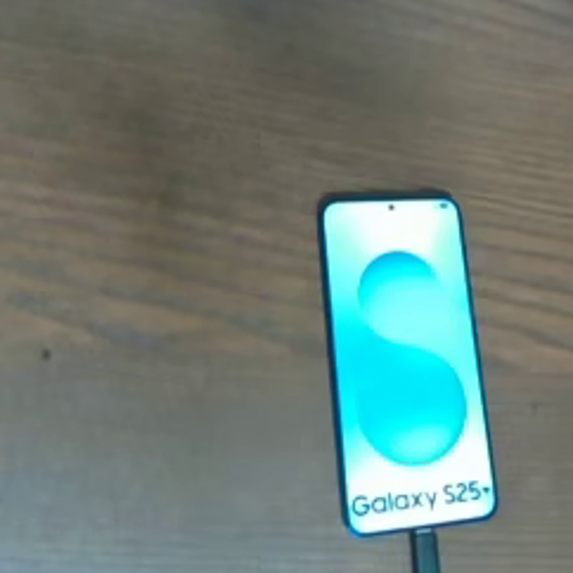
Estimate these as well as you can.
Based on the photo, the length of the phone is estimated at one hundred fifty-eight millimetres.
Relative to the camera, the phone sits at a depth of three hundred seventy-four millimetres.
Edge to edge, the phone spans seventy-five millimetres.
